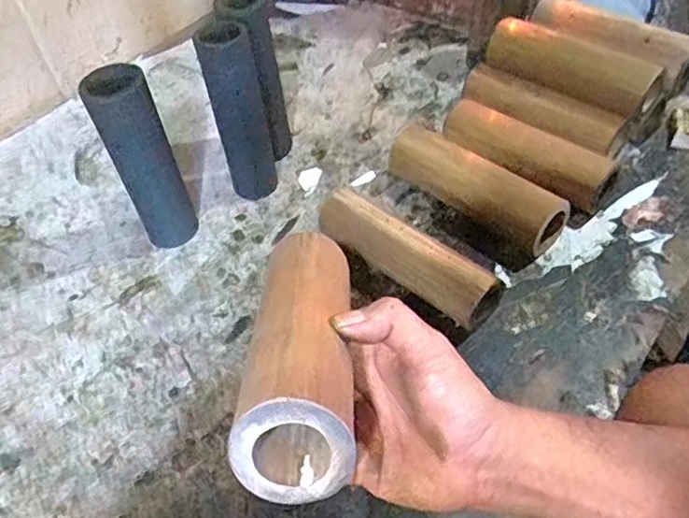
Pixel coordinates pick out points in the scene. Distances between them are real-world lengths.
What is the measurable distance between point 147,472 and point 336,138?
40.9 centimetres

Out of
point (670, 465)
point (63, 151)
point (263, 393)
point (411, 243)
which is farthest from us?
point (63, 151)

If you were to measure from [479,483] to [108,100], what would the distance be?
41.1cm

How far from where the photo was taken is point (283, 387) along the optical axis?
257mm

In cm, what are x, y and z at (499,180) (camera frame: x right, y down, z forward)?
(14.2, -7.1, 55.2)

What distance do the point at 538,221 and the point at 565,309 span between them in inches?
3.20

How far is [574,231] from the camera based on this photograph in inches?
22.90

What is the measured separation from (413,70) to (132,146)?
15.12 inches

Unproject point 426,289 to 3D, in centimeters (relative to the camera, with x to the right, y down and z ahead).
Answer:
(6.8, 2.5, 50.7)

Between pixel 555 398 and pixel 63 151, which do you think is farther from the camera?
pixel 63 151

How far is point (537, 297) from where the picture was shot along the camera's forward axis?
0.531m

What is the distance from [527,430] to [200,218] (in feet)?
1.388

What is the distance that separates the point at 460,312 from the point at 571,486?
190 mm

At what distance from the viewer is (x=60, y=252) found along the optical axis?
618mm

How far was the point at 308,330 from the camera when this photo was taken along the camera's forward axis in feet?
0.968

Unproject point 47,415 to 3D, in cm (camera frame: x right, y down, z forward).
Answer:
(-24.3, 12.8, 49.6)

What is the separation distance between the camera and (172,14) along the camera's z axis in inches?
33.74

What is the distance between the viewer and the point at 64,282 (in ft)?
1.939

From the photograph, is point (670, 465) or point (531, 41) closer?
point (670, 465)

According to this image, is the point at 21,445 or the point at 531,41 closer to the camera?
the point at 21,445

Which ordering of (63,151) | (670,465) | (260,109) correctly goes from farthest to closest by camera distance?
1. (63,151)
2. (260,109)
3. (670,465)

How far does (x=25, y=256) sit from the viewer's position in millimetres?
618

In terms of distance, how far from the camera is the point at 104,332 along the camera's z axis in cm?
54.9
